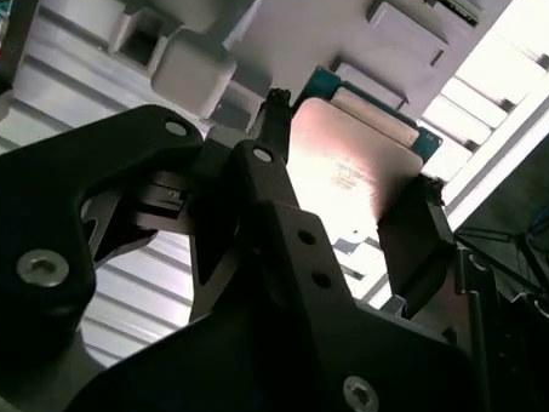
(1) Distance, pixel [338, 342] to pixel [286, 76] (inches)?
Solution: about 11.8 inches
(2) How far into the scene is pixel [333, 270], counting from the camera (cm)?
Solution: about 8.1 centimeters
